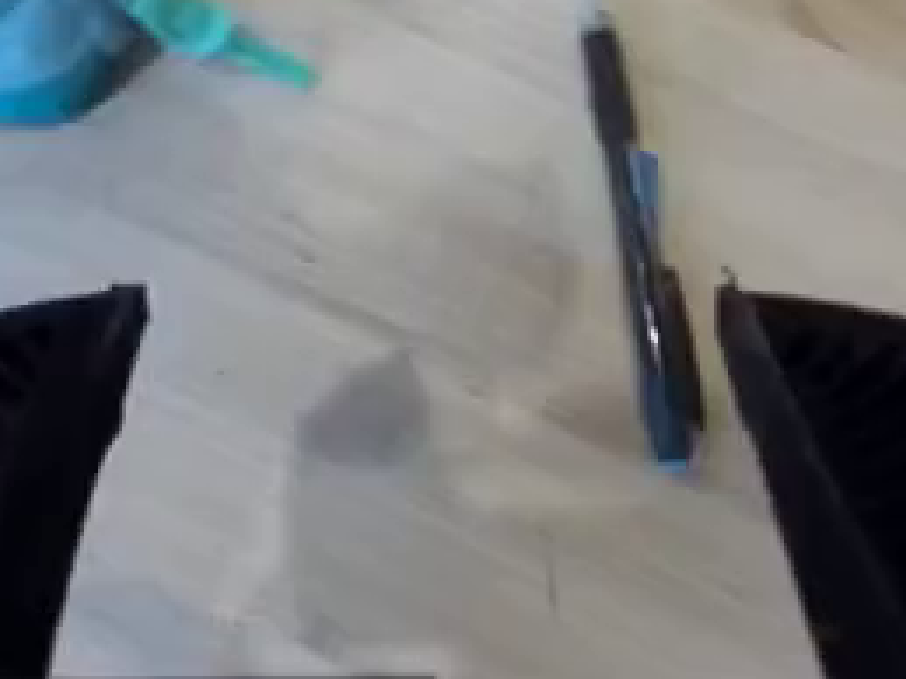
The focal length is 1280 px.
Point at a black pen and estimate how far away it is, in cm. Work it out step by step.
Location: (634, 183)
Edges: (608, 20), (682, 469)
Span in pixels = sqrt((682 - 608)**2 + (469 - 20)**2) = 455 px
Real span ~ 13.4 cm
Depth = focal length * real span / span in pixels = 1280 * 13.4 / 455 = 37.7 cm
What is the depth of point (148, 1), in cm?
36.3
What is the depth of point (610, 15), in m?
0.393
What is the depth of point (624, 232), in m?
0.380
